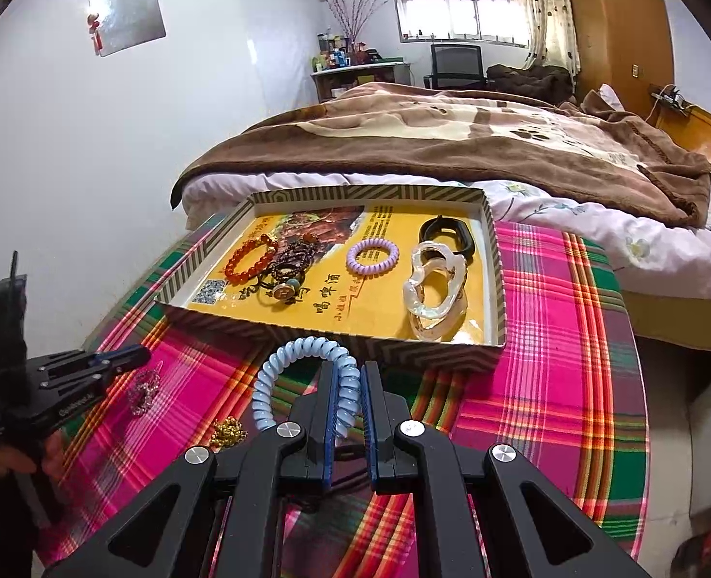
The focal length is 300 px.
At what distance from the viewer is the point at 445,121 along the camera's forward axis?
0.844 m

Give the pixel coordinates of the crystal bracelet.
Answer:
(142,391)

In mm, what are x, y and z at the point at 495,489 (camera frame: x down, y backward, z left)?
(46, -52, -33)

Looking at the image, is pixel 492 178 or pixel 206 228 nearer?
pixel 206 228

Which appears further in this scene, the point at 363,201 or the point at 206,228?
the point at 206,228

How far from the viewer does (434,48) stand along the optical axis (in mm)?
1812

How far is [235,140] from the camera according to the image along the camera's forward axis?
30.35 inches

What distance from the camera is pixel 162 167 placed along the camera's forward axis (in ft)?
3.849

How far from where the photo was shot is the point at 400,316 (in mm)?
245

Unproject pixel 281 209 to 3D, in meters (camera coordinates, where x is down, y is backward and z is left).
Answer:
(-0.117, -0.420, 0.109)

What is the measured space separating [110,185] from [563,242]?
1.543 metres

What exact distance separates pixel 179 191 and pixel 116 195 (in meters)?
0.587

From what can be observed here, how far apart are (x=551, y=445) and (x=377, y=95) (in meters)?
1.259

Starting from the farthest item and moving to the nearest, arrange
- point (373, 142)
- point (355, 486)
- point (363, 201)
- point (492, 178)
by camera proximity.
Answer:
point (373, 142)
point (492, 178)
point (363, 201)
point (355, 486)

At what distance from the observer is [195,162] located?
744 millimetres

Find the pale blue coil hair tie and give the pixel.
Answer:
(293, 355)

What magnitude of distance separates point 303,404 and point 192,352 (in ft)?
0.703

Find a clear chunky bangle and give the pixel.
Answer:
(433, 290)

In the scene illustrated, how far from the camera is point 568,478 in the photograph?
124 millimetres

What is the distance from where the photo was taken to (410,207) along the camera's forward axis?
362 millimetres

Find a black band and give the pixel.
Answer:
(447,233)
